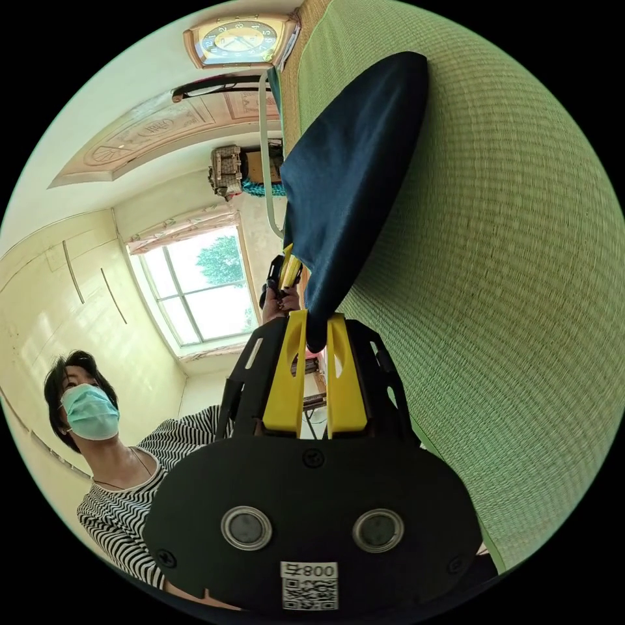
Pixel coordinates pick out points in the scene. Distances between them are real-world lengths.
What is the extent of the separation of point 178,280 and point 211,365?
198.5 centimetres

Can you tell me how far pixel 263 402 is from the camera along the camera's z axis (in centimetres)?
6.6

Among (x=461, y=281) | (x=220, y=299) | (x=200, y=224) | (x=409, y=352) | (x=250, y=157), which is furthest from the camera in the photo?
(x=220, y=299)

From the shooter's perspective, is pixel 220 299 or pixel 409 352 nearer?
pixel 409 352

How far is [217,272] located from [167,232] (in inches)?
43.83

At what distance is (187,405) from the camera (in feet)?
10.010

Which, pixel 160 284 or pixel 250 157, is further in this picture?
pixel 160 284

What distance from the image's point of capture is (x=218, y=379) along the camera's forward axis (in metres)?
3.616

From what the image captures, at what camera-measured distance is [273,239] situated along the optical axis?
278.8 cm

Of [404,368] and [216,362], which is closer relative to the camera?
[404,368]

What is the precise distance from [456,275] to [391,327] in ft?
0.294

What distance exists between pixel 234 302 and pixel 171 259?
1.455m

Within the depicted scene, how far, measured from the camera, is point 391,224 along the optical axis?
0.145 metres

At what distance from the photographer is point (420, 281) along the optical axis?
0.127 metres

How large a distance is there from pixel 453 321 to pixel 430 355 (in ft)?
0.121

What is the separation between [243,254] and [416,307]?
10.213 feet

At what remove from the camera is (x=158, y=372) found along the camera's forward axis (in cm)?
267.3

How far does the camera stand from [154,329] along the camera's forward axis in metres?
2.801

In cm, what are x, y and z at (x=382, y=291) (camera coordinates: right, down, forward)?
(6.9, -2.7, 18.1)

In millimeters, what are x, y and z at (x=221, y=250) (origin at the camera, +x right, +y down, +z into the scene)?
(-1577, -1113, 2716)

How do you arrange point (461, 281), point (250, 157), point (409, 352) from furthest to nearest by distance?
point (250, 157) > point (409, 352) > point (461, 281)

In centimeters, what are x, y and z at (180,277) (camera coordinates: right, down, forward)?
(-249.4, -74.4, 277.3)

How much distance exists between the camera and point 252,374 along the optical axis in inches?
2.99
